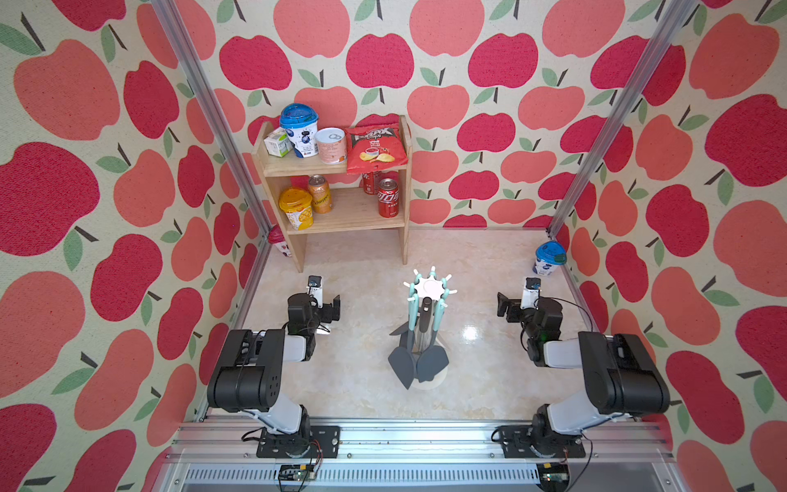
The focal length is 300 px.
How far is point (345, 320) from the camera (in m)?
0.983
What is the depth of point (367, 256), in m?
1.145
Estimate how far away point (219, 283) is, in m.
0.931
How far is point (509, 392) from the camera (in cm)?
83.8
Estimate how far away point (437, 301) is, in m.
0.557
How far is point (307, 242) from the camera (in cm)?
120.2
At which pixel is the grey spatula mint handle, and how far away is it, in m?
(435, 360), 0.774 m
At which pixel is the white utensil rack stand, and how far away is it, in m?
(427, 301), 0.546 m
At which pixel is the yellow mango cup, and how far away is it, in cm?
(299, 214), 88.0 cm
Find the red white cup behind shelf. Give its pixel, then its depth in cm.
(276, 237), 107.0 cm
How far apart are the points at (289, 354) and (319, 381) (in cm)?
28.2
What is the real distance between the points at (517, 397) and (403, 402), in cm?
31.8
